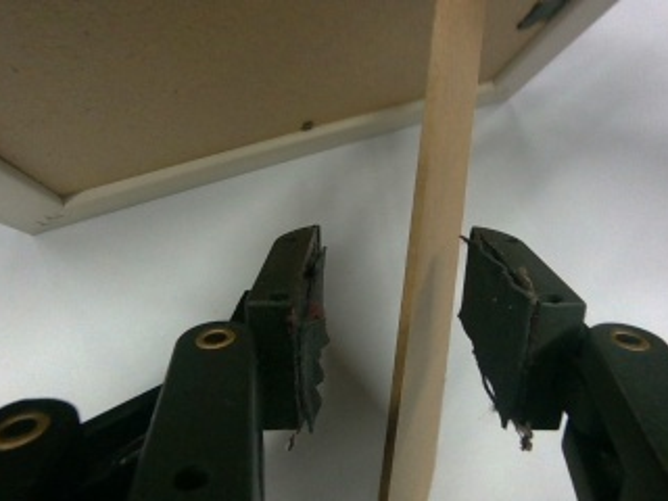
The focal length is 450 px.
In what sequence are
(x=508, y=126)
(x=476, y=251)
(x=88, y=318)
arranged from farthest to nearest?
(x=508, y=126) → (x=88, y=318) → (x=476, y=251)

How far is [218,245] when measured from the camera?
201mm

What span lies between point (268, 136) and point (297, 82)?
0.130 ft

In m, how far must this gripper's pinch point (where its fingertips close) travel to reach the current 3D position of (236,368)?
0.056

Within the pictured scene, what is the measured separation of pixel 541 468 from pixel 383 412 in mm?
59

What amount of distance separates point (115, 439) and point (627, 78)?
31.3 cm

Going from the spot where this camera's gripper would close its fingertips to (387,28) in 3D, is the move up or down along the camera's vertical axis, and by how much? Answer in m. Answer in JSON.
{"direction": "up", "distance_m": 0.084}

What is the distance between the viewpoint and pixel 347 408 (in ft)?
0.548

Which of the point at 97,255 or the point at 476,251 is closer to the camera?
the point at 476,251

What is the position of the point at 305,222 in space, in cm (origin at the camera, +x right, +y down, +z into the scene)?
(-1.3, -1.3, 20.7)

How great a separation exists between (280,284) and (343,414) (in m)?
0.101

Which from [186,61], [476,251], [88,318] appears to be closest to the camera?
[476,251]

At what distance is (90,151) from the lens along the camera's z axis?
0.162m

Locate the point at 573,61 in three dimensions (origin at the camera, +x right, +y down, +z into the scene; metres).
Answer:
(0.145, -0.115, 0.267)

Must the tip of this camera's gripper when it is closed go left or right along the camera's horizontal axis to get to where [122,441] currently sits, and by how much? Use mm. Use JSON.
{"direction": "left", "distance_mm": 45}

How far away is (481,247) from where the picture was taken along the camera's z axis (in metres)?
0.093

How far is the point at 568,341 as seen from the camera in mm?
71

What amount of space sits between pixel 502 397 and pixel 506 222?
144 millimetres

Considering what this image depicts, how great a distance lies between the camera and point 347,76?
17.7cm

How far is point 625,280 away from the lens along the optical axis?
19.5cm

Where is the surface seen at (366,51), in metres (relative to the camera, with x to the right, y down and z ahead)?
(0.012, -0.073, 0.165)

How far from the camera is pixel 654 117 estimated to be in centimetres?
24.6

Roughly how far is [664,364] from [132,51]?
0.138 meters

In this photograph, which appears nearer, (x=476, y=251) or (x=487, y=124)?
(x=476, y=251)

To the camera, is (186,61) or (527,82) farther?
(527,82)

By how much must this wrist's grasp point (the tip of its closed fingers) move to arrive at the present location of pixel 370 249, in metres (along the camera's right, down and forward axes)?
(0.001, -0.007, 0.089)

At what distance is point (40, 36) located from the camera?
0.110 meters
